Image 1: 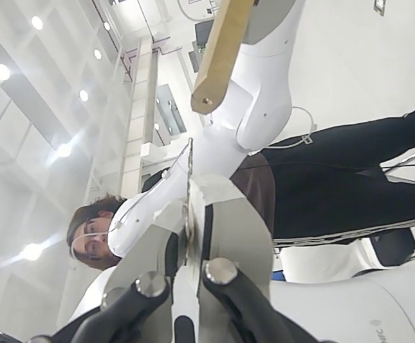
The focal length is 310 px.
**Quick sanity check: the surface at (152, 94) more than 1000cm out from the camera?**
no

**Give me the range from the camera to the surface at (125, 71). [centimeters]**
830.1cm

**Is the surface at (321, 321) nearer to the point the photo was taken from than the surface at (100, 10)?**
yes

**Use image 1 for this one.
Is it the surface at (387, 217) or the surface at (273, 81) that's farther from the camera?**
the surface at (387, 217)

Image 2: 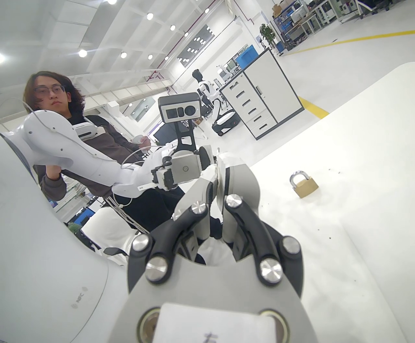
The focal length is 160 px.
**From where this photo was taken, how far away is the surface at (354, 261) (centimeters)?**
19.8cm

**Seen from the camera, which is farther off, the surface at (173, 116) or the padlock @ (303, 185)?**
the padlock @ (303, 185)

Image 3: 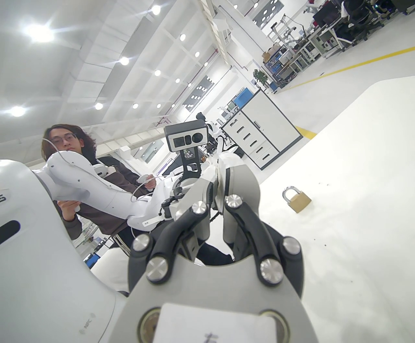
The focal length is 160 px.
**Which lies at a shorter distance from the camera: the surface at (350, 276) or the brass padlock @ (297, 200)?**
the surface at (350, 276)

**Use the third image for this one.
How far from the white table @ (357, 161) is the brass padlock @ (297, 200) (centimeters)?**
14.3cm

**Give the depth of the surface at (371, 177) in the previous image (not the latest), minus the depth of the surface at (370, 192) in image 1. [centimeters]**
-77.4cm

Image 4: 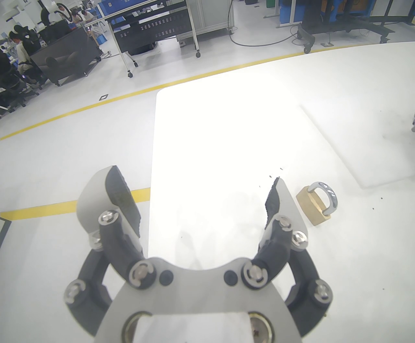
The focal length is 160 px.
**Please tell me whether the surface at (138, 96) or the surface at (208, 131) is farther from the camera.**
the surface at (138, 96)

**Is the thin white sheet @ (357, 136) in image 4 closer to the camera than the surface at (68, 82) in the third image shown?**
yes

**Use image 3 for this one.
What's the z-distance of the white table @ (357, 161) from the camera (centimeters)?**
31.1cm

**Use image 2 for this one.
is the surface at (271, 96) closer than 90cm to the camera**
no

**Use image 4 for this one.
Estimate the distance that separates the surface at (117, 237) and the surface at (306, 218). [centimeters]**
22.7cm

